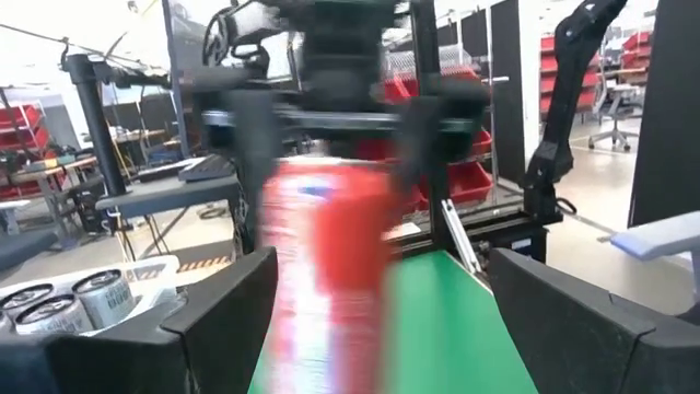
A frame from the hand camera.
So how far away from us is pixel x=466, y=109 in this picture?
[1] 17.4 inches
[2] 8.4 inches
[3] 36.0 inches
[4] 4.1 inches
2
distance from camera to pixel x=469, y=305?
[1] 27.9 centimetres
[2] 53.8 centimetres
2
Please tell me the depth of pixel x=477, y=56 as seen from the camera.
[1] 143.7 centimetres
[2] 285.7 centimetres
2
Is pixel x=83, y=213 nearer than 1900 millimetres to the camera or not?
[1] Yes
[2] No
2
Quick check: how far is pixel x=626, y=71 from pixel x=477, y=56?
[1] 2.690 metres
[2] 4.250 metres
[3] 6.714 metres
1
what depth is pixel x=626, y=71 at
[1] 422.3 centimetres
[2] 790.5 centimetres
1
